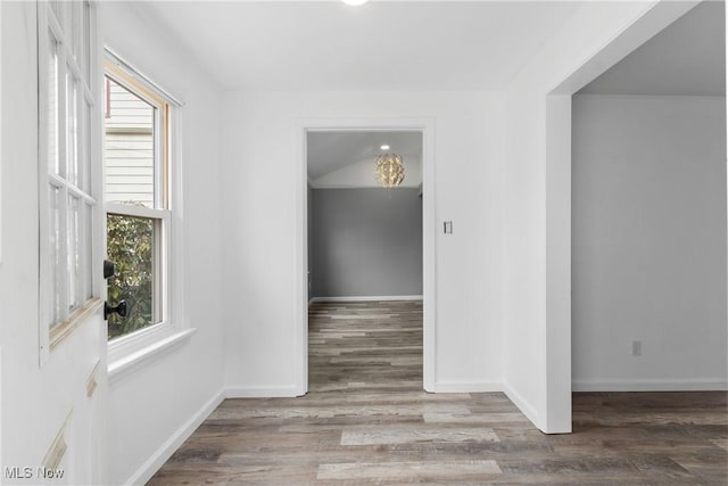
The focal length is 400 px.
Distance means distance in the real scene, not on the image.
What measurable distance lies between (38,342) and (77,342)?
1.05 ft

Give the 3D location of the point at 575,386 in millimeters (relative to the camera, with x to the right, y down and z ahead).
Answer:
(1687, 1146, 3209)

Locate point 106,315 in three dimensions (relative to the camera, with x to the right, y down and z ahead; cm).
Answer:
(-83, 23, 129)

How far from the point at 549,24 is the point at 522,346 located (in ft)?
6.63

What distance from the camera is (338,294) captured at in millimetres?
8141

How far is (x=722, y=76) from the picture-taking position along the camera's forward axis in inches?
111

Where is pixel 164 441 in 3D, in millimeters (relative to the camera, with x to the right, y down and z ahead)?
(-1087, 1078, 2186)

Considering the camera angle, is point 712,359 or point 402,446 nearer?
point 402,446

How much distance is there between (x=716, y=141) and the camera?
320 centimetres

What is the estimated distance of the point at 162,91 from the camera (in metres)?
2.25

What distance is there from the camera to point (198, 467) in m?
2.13

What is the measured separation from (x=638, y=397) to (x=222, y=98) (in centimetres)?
393

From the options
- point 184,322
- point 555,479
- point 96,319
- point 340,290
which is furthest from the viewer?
point 340,290

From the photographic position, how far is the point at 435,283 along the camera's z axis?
125 inches

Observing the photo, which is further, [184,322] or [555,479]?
[184,322]

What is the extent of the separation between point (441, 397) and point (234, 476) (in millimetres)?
1613

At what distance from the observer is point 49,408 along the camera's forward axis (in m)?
0.79

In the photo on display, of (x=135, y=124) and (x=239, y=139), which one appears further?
(x=239, y=139)

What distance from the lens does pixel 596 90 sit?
3.08 m

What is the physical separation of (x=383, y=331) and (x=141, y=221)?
375 centimetres

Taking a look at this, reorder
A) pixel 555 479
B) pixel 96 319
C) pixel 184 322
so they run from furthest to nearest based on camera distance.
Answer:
pixel 184 322, pixel 555 479, pixel 96 319

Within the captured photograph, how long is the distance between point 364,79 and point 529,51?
1.10m

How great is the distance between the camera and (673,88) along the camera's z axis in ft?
9.96
